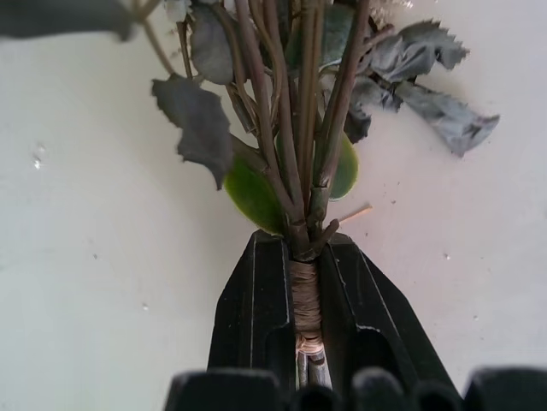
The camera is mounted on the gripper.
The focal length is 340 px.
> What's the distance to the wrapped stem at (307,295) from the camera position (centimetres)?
~8.6 centimetres
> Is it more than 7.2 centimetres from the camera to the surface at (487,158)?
yes
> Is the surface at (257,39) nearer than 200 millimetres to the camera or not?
yes
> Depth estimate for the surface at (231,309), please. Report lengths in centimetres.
~6.6 centimetres
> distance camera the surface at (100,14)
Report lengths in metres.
~0.126 metres
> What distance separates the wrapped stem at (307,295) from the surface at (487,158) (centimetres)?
~8.8 centimetres
